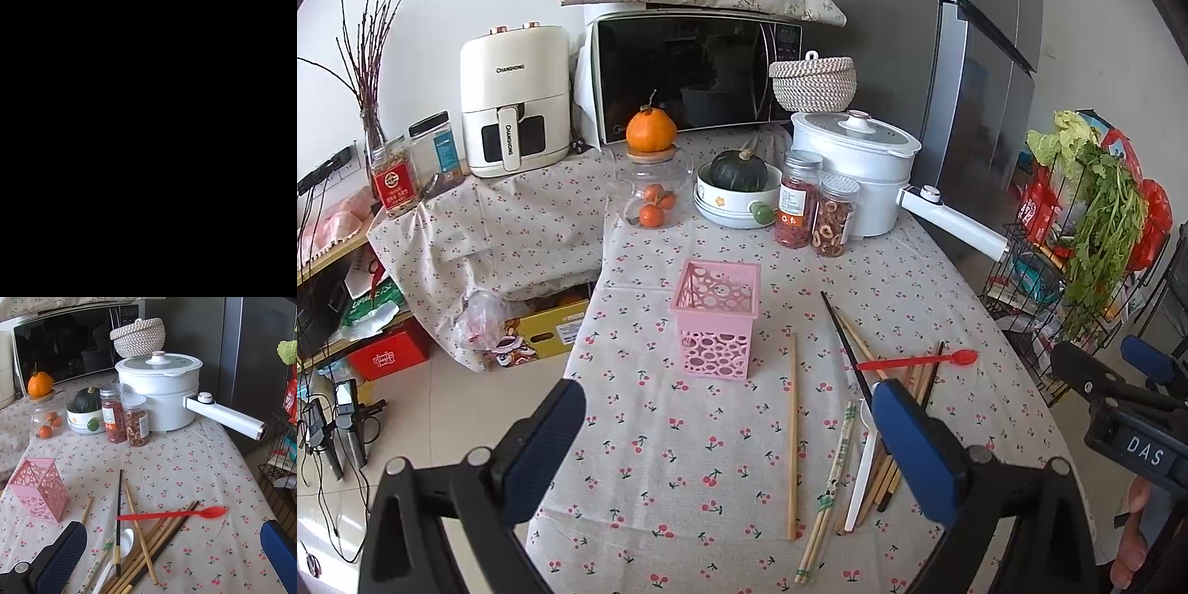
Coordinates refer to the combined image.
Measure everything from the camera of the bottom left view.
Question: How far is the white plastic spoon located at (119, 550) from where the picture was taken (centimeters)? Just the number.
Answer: 28

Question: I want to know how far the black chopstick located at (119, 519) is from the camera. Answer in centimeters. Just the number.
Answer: 33

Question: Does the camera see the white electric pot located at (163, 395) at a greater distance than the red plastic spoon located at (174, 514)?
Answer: Yes.

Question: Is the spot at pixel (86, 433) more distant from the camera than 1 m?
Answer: No.

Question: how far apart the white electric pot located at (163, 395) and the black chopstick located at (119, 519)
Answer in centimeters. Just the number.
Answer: 30

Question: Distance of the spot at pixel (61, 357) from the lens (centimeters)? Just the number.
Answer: 62

